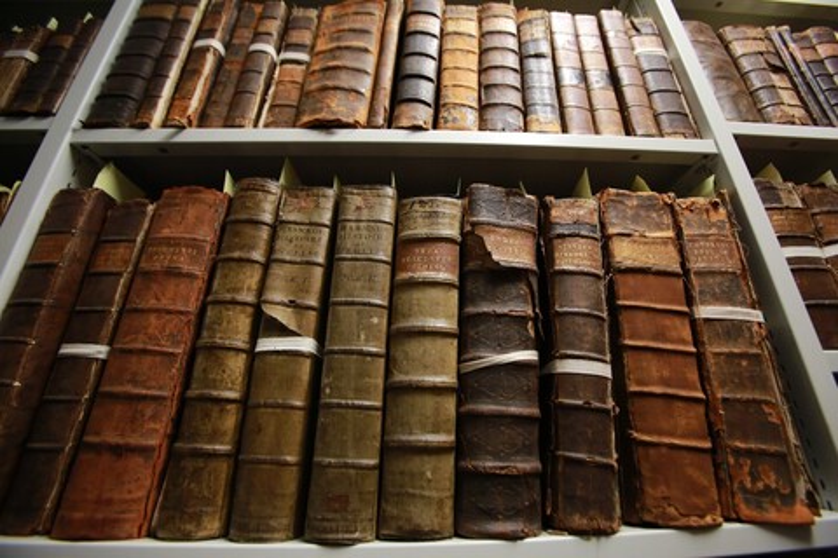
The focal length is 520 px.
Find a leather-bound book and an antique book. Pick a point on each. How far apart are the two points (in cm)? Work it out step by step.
Leather-bound book: at (220, 374), depth ≈ 50.4 cm
Antique book: at (353, 370), depth ≈ 50.0 cm
Gap in the image plane ≈ 13.0 cm
Depth gap = 50.4 - 50.0 = 0.4 cm
Total distance = √(gap in the image plane² + depth gap²) = √(13.0² + 0.4²) = 13.0 cm
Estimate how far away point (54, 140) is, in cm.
60.8
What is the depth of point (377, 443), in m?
0.484
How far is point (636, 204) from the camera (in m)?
0.574
